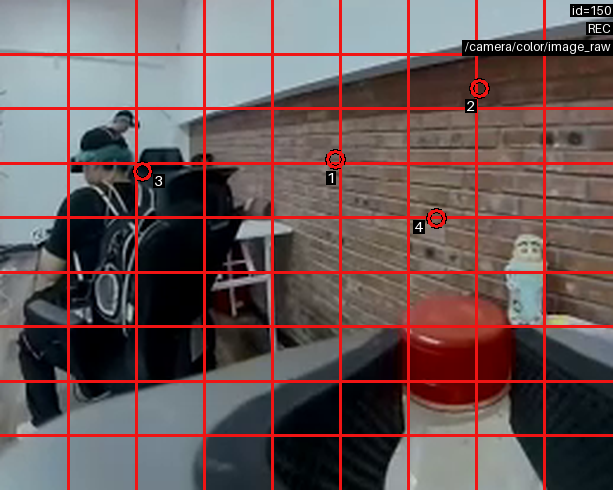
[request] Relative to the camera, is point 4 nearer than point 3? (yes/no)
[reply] Yes.
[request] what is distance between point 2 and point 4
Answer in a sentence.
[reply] Point 2 and point 4 are 16.5 in apart.
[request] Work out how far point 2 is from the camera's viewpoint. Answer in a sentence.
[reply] The depth of point 2 is 32.1 in.
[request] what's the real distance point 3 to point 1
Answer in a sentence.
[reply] Going straight from point 3 to point 1 covers 80.7 in.
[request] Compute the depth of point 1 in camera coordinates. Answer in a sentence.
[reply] The camera is separated from point 1 by 59.7 in.
